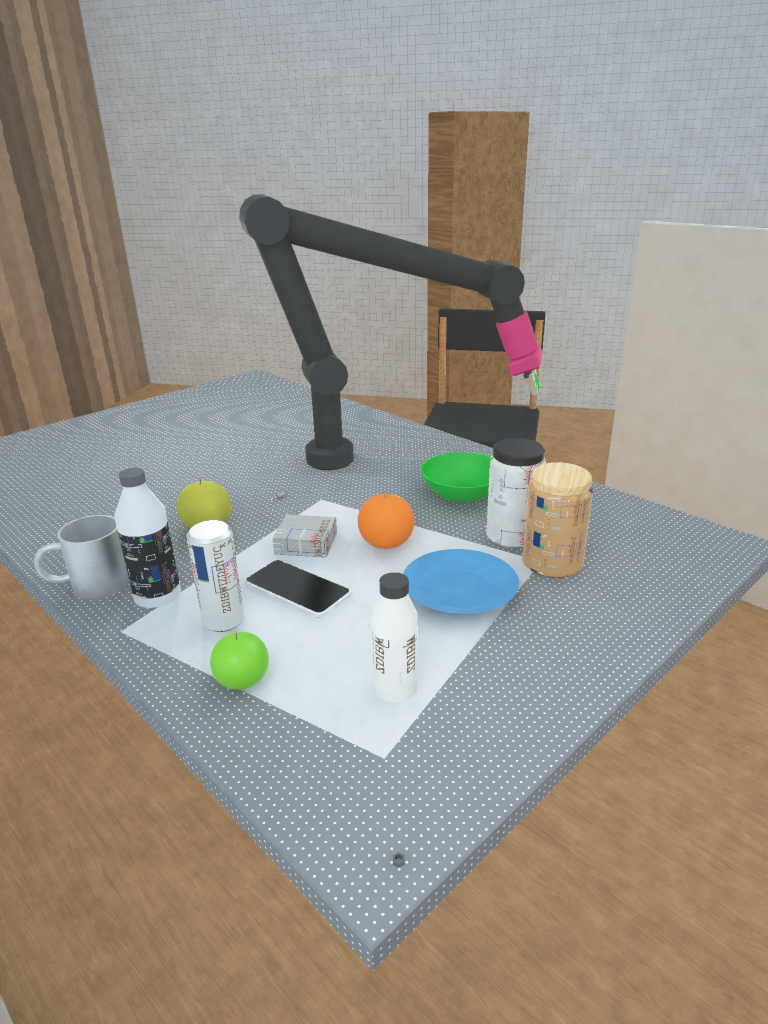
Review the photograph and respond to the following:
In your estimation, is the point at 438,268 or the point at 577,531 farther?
the point at 438,268

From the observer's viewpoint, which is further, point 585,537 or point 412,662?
point 585,537

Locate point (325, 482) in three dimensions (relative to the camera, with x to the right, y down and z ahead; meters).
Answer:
(-0.104, -0.053, 1.241)

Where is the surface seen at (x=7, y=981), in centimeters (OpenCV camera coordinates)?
(-74.6, 93.0, 137.7)

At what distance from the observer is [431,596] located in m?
0.916

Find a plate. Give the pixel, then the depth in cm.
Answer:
(461, 581), 94.6 cm

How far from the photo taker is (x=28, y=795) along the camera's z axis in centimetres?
177.3

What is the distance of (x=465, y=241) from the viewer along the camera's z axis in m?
3.036

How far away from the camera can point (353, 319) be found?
14.049 ft

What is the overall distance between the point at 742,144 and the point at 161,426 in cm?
334.7

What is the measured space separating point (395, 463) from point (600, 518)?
395 mm

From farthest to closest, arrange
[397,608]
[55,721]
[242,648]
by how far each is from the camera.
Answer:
[55,721]
[242,648]
[397,608]

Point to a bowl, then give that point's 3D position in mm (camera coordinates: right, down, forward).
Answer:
(458,475), at (131, -64, 1225)

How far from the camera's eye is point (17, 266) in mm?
3572

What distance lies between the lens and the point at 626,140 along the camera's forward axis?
11.518ft

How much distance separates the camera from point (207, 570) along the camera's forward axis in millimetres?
819

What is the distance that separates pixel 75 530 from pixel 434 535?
1.685ft

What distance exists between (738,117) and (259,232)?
3.320 m

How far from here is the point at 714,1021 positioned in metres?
1.286
